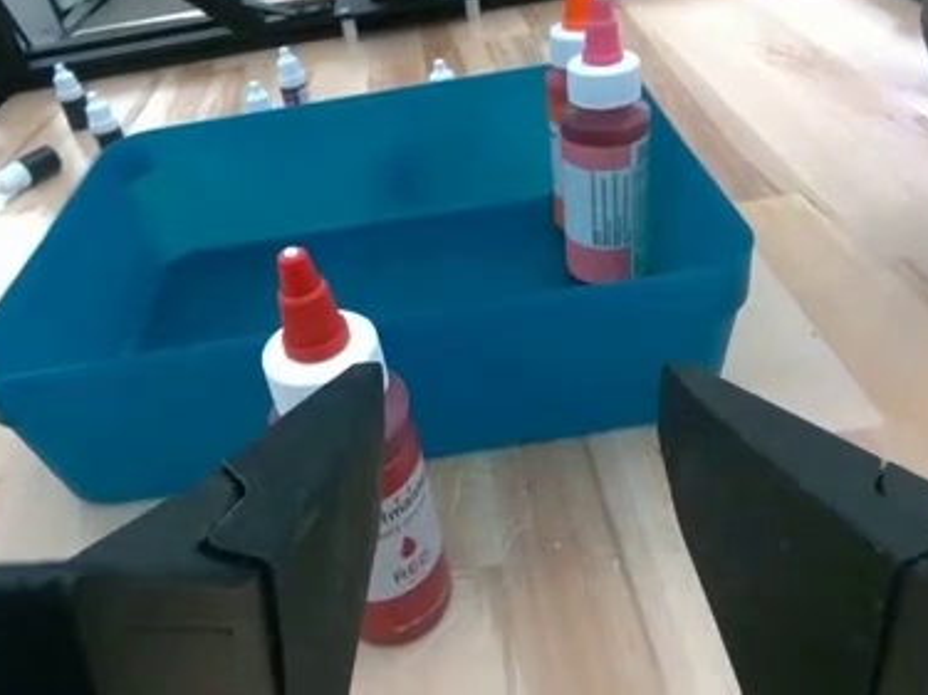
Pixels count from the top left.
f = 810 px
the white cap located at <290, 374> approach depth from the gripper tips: 2 in.
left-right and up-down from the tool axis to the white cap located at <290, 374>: 2 in left; 1 in down.
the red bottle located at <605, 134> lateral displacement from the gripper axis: 2 in right.
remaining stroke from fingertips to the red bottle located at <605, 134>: 8 in.
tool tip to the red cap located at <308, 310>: 3 in.
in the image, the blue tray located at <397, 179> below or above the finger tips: Above.
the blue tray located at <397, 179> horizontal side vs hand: Left.
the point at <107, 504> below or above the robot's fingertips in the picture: Below.
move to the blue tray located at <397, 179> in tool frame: 1 in left; 2 in down; 12 in forward.
